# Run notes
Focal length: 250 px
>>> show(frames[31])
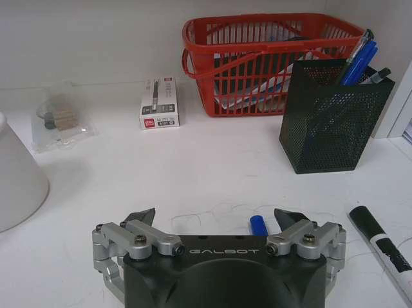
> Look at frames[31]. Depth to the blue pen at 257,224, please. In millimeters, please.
About 228 mm.
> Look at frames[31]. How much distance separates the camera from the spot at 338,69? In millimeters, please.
About 289 mm.
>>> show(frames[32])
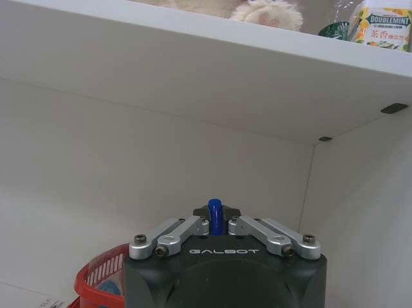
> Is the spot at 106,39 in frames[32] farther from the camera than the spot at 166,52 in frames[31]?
No.
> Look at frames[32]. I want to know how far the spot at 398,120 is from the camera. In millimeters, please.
About 214 mm.
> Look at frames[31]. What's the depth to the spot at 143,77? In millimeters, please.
About 517 mm.
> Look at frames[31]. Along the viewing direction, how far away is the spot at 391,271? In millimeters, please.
About 200 mm.
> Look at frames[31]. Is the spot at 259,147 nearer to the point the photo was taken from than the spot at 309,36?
Yes.
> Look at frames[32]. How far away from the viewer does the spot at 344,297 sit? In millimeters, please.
About 231 mm.
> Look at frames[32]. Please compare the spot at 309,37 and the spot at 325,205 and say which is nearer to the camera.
The spot at 309,37.
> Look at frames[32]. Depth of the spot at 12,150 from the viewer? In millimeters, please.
About 426 mm.
